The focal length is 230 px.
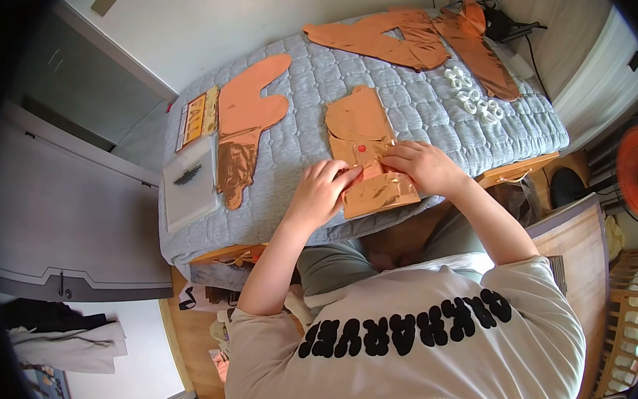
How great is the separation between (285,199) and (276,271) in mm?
144

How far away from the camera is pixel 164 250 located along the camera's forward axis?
52.3 centimetres

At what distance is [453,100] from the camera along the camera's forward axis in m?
0.395

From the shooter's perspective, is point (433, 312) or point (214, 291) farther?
point (214, 291)

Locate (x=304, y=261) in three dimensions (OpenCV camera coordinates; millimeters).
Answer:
(-44, 178, 640)

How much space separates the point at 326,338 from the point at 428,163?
0.304 metres

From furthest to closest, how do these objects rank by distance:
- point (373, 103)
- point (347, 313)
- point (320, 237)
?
point (320, 237)
point (373, 103)
point (347, 313)

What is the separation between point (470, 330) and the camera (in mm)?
178

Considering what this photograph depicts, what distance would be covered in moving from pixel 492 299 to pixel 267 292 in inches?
14.49

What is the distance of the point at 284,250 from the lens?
39.2 cm

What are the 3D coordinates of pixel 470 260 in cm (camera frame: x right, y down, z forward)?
(38.9, 15.2, 47.5)

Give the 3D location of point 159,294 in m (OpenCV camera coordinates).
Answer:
(-1.159, 0.646, 1.223)

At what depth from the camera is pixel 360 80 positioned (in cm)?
47.2

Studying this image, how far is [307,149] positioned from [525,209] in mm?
998

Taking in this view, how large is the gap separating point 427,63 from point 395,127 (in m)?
0.215

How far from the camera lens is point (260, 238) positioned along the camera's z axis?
0.472 metres

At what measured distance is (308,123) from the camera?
477 mm

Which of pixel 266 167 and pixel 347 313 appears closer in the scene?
pixel 347 313

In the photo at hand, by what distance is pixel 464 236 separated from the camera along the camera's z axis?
0.519 m

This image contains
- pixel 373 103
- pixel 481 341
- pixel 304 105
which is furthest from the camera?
pixel 304 105

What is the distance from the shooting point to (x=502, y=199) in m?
0.798

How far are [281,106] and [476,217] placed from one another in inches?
18.73

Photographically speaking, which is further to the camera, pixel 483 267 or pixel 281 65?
pixel 281 65
